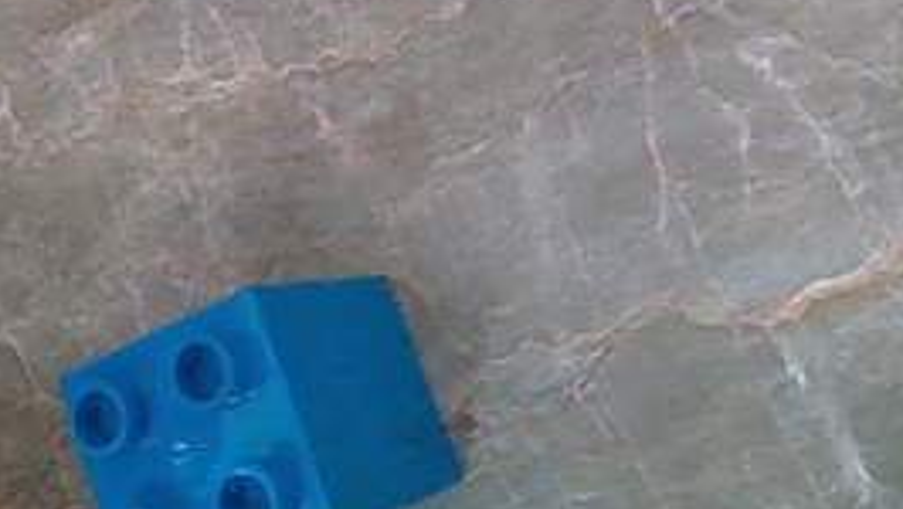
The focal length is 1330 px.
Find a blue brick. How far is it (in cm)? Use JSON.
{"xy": [263, 432], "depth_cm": 15.7}
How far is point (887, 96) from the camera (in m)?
0.17
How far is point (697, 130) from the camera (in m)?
0.18
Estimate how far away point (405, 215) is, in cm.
19.5
